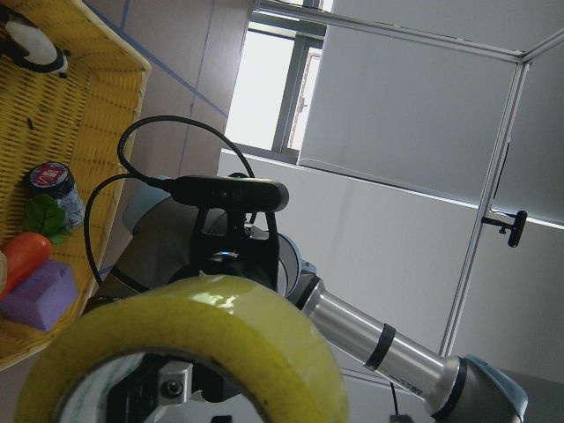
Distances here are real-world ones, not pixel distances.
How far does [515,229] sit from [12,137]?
53.02 inches

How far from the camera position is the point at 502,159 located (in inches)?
52.36

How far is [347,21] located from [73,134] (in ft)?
3.515

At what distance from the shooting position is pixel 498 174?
1333mm

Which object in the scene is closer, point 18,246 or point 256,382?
point 256,382

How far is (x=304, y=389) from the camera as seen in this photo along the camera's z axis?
0.126m

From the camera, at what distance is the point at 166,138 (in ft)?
2.940

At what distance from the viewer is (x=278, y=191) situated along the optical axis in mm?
302

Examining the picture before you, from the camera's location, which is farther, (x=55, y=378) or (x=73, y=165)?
(x=73, y=165)

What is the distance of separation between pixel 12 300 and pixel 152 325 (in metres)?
0.412

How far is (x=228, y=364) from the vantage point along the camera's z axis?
0.127m

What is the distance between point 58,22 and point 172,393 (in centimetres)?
41.4

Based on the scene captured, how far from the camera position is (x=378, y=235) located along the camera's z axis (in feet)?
8.145

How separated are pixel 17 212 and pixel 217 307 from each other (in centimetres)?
44.6

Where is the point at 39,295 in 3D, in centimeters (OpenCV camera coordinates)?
(-27.0, 9.2, 45.4)

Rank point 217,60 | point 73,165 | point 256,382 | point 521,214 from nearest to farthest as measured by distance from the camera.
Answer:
1. point 256,382
2. point 73,165
3. point 217,60
4. point 521,214

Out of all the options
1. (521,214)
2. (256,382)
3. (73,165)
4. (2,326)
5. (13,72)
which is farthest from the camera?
(521,214)

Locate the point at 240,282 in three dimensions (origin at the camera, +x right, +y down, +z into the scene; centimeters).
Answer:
(-1.7, 2.8, 16.8)

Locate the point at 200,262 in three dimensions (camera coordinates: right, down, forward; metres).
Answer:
(-0.063, 0.038, 0.317)

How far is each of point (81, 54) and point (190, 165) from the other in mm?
603

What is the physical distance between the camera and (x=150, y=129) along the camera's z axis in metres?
0.801

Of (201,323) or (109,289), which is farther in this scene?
(109,289)

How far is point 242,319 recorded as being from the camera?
133 mm
